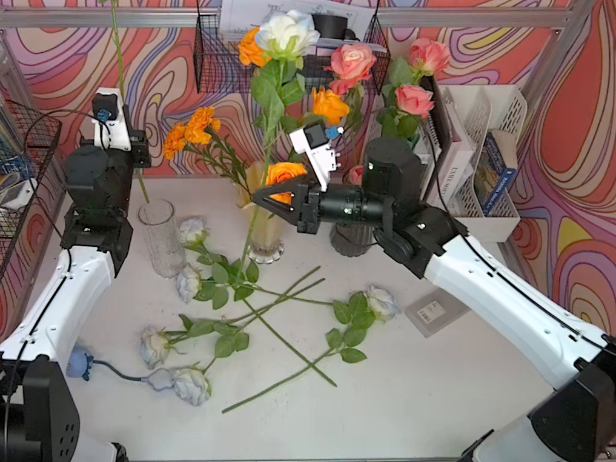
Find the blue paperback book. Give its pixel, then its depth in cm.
(493, 177), 102.5 cm
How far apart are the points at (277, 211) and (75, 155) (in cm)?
28.5
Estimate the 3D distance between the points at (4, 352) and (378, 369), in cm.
69.4
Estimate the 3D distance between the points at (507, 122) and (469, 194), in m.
0.193
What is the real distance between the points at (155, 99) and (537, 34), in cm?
86.9
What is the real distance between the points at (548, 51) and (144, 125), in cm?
94.9
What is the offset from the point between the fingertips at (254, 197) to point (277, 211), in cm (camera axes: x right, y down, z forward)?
3.3, 2.1, -1.5
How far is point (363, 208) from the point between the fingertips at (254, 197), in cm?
16.1
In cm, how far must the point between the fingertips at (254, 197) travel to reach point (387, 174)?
20.1
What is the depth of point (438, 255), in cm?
52.4
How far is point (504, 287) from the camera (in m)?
0.490
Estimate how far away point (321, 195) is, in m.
0.612
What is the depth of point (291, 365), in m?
0.894
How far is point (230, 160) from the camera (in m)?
0.889
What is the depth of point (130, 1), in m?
0.908
